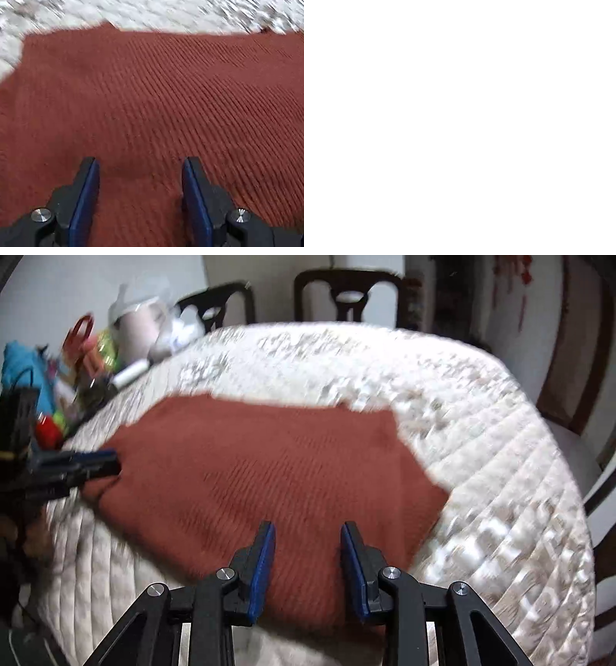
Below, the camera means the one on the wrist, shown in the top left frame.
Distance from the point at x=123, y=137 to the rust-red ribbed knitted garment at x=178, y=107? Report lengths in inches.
1.6
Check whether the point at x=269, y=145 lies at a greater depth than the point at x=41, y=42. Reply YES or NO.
NO
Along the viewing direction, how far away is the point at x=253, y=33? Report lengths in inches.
11.3
